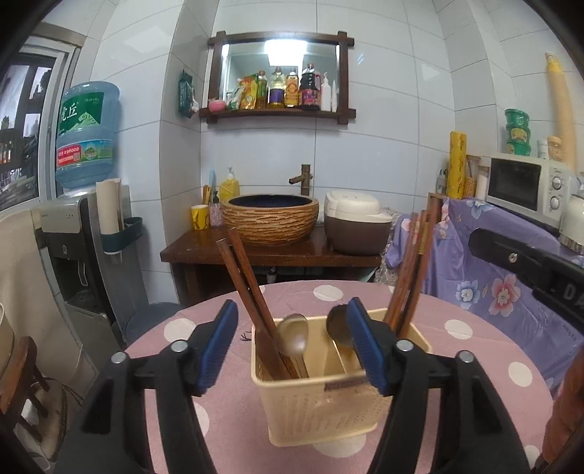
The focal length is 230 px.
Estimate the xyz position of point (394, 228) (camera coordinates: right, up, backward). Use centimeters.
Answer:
(39.7, 6.5, -81.3)

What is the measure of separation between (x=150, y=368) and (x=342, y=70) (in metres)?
1.27

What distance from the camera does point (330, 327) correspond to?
17.7 cm

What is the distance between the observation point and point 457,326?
0.36m

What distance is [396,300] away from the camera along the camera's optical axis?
0.637 ft

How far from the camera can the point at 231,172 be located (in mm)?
1034

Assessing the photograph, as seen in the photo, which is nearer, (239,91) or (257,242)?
(257,242)

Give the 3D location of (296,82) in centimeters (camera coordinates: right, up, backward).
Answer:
(1.8, 76.3, -85.0)

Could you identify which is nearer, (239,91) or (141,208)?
(141,208)

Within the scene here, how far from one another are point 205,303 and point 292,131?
909mm

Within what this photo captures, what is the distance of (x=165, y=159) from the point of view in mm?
700

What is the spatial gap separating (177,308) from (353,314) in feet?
2.94

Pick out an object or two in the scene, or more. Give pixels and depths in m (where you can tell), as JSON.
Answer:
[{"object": "water dispenser", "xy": [77, 226]}, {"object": "microwave", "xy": [526, 186]}, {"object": "wooden washstand", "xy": [270, 255], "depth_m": 0.720}, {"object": "cream plastic utensil basket", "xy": [329, 405], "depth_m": 0.144}, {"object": "pink dotted round table", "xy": [475, 328], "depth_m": 0.340}, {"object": "rice cooker", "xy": [356, 226], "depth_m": 0.667}]

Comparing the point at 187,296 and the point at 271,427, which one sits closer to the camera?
the point at 271,427

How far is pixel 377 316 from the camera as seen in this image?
20.1 centimetres

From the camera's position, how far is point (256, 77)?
32.81 inches

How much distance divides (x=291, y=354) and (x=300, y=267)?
0.73m

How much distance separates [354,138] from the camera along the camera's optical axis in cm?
102.5
